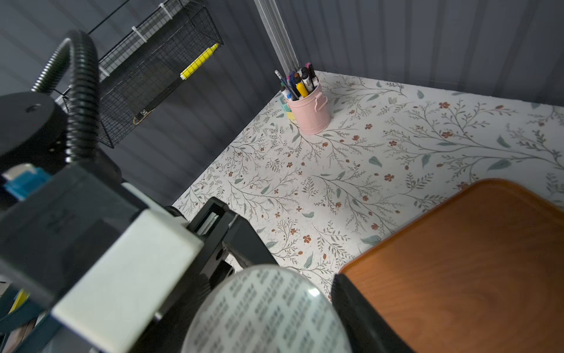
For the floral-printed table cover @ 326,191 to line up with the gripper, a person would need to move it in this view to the left.
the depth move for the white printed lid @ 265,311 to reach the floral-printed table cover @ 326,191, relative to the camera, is farther
